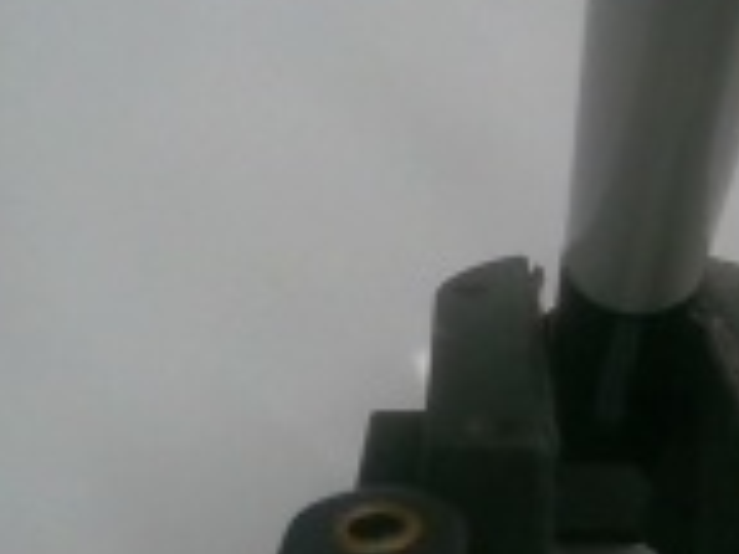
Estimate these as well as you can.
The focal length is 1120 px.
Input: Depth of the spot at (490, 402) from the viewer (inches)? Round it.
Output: 3
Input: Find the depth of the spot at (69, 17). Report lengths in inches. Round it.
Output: 7
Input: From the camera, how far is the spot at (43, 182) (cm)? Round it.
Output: 16
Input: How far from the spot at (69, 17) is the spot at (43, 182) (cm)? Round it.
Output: 3
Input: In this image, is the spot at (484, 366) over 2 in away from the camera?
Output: yes
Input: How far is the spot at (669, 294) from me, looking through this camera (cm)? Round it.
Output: 9
